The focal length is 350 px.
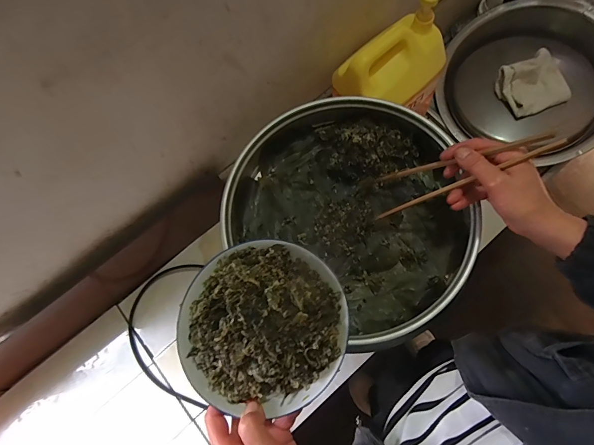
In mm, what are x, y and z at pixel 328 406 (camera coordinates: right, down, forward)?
(115, 649, 1221)

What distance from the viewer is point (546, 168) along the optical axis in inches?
27.95

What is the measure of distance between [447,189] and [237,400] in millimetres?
330

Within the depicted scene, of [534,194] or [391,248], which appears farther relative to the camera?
[391,248]

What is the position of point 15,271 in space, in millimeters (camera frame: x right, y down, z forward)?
(-415, 74, 560)

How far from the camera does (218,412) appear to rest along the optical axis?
0.367 meters

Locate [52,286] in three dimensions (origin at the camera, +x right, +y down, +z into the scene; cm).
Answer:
(-40.5, 10.7, 62.4)

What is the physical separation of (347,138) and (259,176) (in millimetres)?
151

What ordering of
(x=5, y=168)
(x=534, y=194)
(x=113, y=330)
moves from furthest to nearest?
(x=113, y=330)
(x=5, y=168)
(x=534, y=194)

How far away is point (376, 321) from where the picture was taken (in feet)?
1.512

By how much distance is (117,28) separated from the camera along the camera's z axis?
0.388m

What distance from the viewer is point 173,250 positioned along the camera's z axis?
0.793 m

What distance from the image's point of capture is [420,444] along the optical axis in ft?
1.081

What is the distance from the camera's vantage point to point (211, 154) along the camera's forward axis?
62.8 centimetres

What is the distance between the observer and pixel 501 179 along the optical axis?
352mm

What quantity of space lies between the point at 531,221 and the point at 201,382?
0.389 meters

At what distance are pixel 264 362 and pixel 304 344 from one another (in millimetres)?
42

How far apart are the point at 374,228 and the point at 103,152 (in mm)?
390

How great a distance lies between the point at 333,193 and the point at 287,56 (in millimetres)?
240

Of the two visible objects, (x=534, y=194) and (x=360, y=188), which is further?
(x=360, y=188)

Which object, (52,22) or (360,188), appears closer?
(52,22)

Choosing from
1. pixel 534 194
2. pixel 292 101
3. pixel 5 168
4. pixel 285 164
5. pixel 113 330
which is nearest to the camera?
pixel 534 194

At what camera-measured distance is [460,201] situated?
0.403 meters
